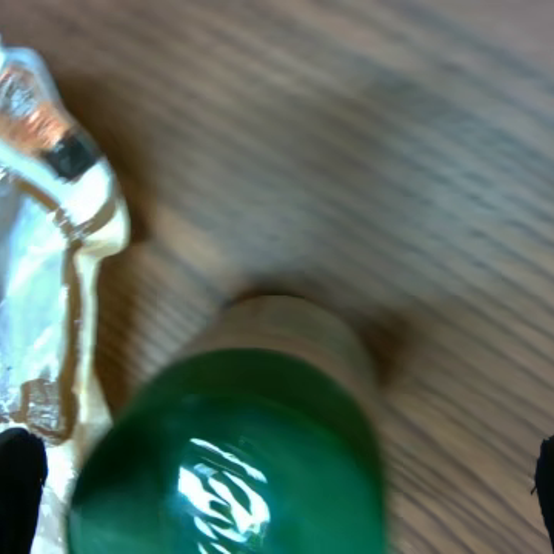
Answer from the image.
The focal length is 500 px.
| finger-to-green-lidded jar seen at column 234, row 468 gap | 1.4 centimetres |
